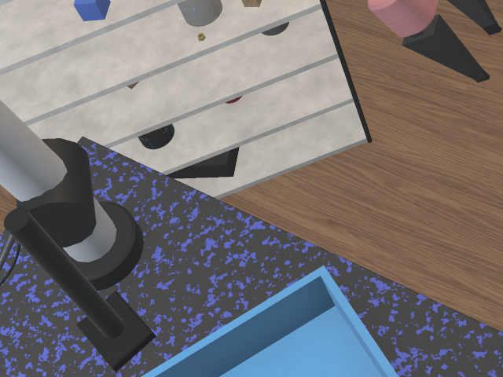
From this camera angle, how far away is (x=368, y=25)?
230.2 centimetres

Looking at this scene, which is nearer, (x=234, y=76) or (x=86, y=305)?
(x=86, y=305)

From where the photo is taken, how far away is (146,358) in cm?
121.3

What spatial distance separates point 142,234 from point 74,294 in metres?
0.194

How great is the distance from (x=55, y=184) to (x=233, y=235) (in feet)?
0.785

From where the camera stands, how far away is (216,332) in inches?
43.96

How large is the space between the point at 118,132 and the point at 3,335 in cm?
72.4

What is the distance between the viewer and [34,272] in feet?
4.383

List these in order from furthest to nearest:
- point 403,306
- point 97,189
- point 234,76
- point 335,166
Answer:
1. point 335,166
2. point 234,76
3. point 97,189
4. point 403,306

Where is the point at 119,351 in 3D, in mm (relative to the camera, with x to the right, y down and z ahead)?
(-157, 194, 1212)

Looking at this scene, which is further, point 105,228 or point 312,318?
point 105,228

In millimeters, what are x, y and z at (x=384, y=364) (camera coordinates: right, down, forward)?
(135, 179, 1038)

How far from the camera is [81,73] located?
187.4 cm

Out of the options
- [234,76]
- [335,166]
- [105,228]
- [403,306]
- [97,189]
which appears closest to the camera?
[403,306]

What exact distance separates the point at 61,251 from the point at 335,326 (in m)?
0.319

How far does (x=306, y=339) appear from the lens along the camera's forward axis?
45.72 inches

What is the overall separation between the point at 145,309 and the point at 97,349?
0.076 metres

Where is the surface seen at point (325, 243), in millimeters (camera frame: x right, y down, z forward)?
(146, 109, 2012)

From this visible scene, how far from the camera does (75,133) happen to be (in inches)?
78.08

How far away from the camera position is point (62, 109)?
6.056 feet

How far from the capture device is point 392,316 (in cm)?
114.9

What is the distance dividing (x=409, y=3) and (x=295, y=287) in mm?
328
